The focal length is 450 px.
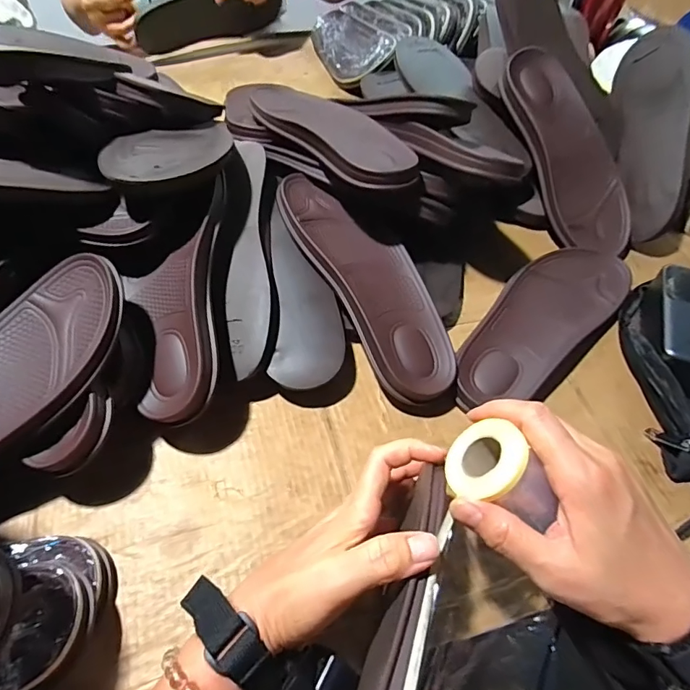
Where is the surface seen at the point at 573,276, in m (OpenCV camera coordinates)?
(0.245, -0.072, 0.504)

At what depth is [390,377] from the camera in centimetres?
38.9

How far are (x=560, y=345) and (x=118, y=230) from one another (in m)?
0.414

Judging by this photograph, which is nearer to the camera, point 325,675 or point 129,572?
point 325,675

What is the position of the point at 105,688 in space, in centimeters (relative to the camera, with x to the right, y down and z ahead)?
(-15.2, 21.8, 27.2)

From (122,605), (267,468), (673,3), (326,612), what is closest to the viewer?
(326,612)

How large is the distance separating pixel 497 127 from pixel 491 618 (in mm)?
544

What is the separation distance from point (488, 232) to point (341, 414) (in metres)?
0.305

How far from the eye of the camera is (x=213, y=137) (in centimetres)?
42.7

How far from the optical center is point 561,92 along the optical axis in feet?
1.849

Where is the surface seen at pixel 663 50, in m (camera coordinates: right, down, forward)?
(0.373, -0.343, 0.564)

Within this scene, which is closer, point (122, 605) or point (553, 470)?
point (553, 470)

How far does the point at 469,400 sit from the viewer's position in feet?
1.333

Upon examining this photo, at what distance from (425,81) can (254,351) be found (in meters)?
0.445

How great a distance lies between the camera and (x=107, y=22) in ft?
2.535

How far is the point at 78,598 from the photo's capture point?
0.875ft

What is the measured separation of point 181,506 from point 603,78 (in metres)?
0.839

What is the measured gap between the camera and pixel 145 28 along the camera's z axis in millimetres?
772

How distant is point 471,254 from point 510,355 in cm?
14.5

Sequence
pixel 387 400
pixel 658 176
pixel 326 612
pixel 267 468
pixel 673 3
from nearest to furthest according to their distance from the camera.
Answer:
pixel 326 612, pixel 267 468, pixel 387 400, pixel 658 176, pixel 673 3

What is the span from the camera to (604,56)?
730mm

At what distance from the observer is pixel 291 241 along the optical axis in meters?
0.447

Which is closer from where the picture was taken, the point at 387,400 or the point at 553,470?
the point at 553,470
